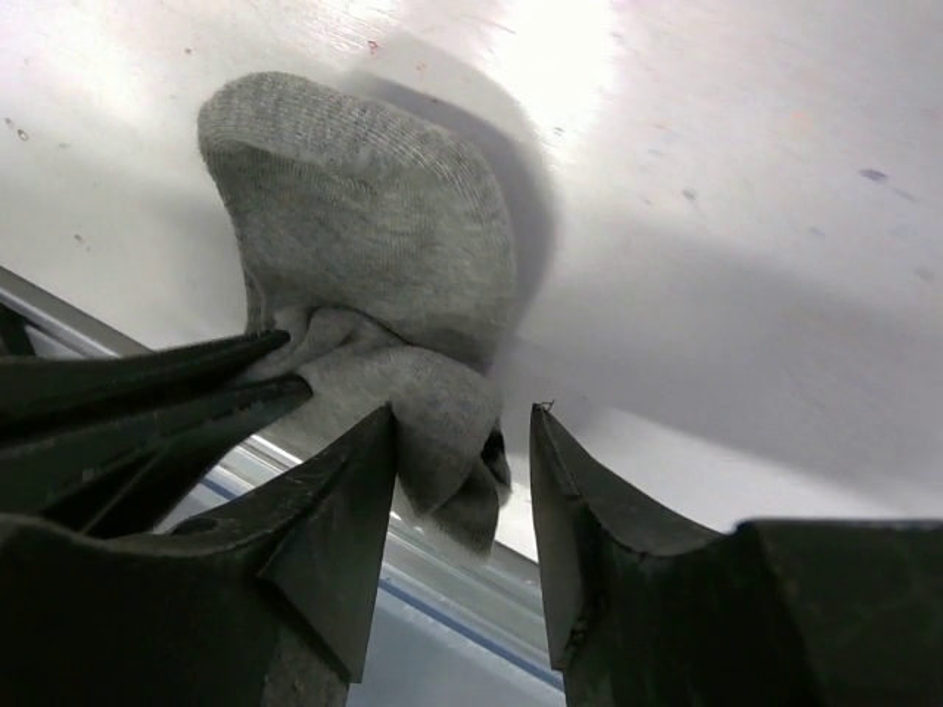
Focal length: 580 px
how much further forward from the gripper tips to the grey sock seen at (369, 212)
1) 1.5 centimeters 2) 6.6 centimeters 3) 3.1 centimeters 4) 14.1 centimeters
3) 3.1 centimeters
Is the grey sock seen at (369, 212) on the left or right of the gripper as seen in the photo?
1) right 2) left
2) left
